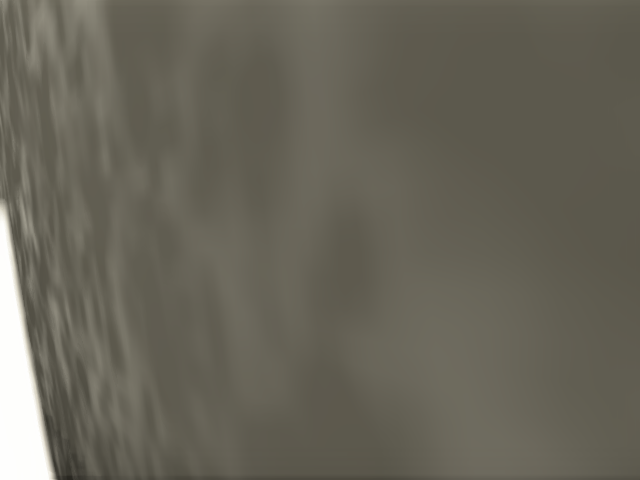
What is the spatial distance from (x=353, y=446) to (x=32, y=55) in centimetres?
40.5

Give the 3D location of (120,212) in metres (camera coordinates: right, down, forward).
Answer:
(-0.104, -0.014, 0.284)

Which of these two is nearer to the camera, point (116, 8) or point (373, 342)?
point (373, 342)

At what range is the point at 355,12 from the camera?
120 mm

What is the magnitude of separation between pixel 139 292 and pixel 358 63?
19.6 cm

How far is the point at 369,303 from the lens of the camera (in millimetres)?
130

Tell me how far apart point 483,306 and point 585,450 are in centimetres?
2.9

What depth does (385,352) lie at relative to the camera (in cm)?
12.7

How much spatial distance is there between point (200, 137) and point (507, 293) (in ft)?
0.427

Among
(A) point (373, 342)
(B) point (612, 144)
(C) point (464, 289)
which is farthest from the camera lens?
(A) point (373, 342)

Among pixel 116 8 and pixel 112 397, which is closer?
pixel 116 8

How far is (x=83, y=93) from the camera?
0.312 m

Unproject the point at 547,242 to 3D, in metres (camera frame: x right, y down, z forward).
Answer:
(0.037, 0.000, 0.090)

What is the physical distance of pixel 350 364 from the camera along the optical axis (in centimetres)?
13.9

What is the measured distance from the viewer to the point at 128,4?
0.234 metres

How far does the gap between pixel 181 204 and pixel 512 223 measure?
150 millimetres

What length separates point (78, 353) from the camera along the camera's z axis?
42.7cm

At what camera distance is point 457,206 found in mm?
104

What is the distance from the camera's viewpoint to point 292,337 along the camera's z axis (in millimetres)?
160

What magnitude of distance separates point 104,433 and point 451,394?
13.66 inches

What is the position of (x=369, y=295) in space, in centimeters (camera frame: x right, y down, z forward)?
(1.2, 1.3, 12.9)

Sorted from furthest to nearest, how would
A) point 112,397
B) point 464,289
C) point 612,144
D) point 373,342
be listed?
point 112,397 → point 373,342 → point 464,289 → point 612,144

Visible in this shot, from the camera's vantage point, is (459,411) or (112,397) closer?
(459,411)
